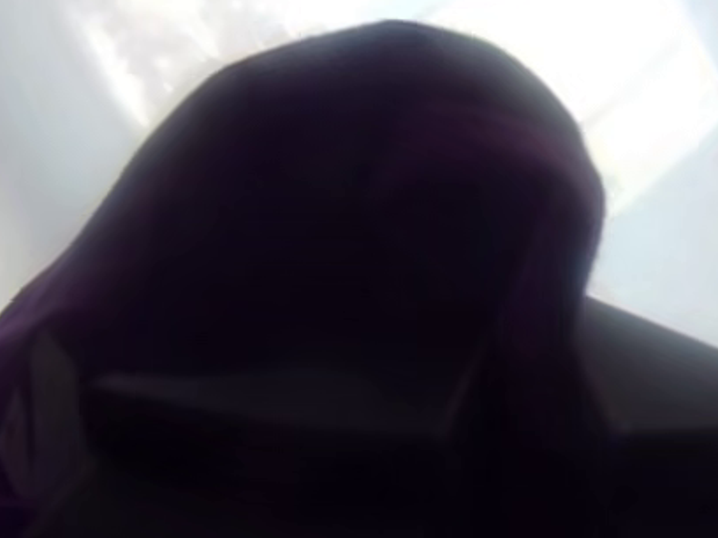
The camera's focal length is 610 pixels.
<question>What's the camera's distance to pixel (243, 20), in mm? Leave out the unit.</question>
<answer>401</answer>
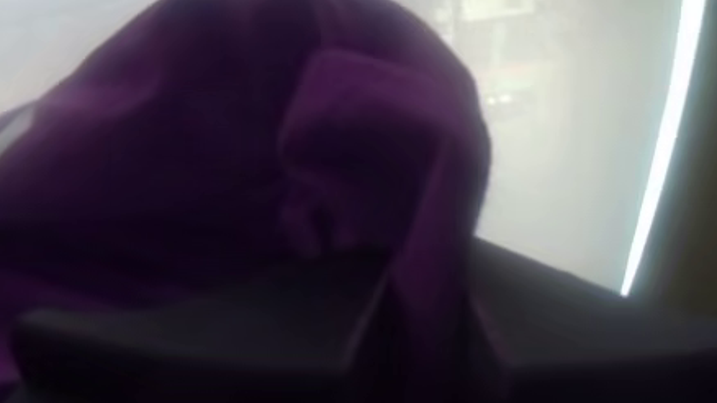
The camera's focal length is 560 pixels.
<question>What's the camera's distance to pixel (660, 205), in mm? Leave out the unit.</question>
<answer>536</answer>
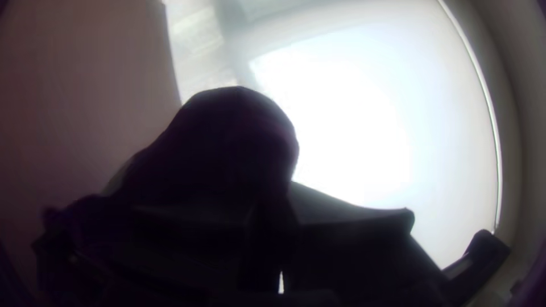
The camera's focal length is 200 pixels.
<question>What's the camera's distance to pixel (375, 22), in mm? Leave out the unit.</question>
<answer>597</answer>
